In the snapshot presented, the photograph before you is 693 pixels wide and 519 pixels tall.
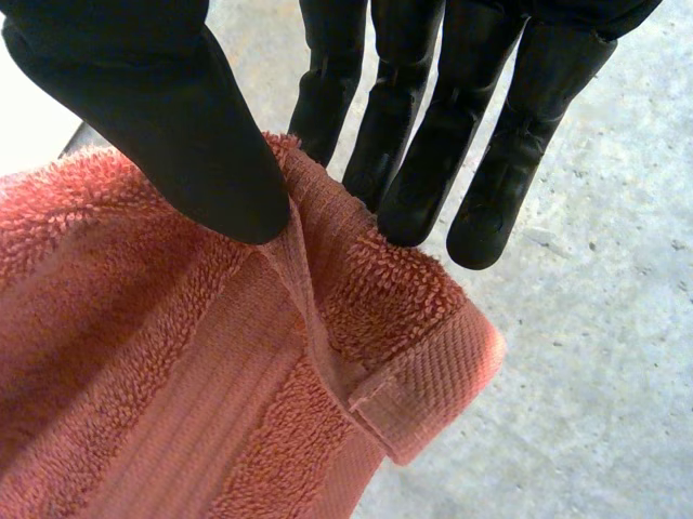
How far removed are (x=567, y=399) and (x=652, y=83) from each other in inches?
19.26

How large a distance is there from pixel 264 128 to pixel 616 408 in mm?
714

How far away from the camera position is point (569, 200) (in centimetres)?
63.8

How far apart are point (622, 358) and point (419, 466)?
0.324 meters

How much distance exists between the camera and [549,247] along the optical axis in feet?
2.079

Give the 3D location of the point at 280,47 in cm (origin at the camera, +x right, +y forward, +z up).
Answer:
(-11.7, 80.8, 39.9)

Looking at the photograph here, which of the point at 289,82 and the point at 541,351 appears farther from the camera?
the point at 289,82

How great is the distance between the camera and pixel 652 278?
593 mm

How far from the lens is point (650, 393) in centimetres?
57.1

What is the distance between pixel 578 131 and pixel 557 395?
39.8 cm

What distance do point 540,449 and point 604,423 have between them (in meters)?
0.092

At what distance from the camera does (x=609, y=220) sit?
620 mm

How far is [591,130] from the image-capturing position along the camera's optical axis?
2.125ft

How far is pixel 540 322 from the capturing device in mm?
619

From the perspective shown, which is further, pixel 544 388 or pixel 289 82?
pixel 289 82

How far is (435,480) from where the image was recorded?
616mm

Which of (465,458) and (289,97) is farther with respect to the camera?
(289,97)

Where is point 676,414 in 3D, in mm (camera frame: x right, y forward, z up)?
(442, 560, -211)

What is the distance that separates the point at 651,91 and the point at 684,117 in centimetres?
6.0

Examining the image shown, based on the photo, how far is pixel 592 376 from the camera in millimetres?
591

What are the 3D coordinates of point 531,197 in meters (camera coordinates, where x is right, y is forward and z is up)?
(0.289, 0.653, 0.090)
